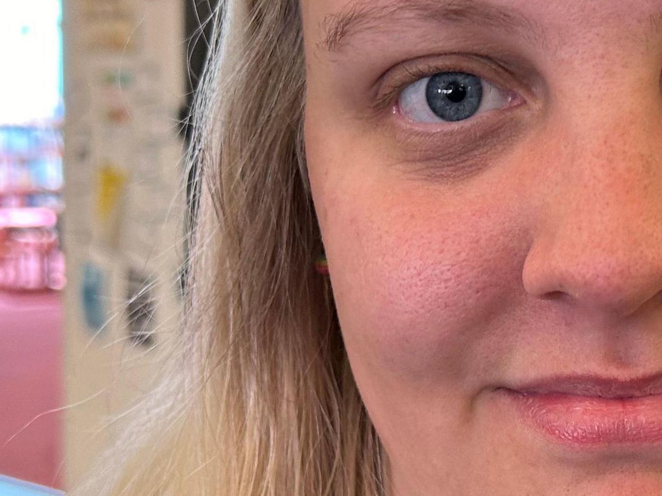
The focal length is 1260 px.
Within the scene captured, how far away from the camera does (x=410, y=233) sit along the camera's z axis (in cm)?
79

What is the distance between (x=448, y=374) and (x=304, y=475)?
1.00 ft

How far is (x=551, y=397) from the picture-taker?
768 millimetres

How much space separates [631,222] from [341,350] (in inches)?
17.0

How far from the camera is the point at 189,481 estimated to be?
1.15 metres

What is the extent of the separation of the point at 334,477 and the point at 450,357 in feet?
1.06

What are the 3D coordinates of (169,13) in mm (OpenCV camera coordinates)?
(-460, -683, 3732)

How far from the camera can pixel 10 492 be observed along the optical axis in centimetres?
592

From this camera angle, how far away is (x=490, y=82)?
81cm

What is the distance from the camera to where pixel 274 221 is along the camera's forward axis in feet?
3.44

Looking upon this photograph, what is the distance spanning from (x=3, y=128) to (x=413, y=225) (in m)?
15.1

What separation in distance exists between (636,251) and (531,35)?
0.51 feet

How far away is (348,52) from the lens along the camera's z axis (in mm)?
831

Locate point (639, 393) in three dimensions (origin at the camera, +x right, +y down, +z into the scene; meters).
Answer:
(0.18, 0.09, 0.74)

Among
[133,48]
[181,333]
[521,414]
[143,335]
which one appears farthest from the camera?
[133,48]

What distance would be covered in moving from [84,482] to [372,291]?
0.64 m

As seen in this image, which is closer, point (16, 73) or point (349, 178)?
point (349, 178)

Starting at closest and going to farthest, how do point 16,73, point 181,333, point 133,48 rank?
point 181,333 → point 133,48 → point 16,73

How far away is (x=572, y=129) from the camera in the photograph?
0.74 m

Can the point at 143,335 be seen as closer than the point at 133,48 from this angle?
Yes

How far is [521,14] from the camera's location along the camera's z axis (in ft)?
2.48

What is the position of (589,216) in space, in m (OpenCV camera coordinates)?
(0.15, -0.02, 0.71)
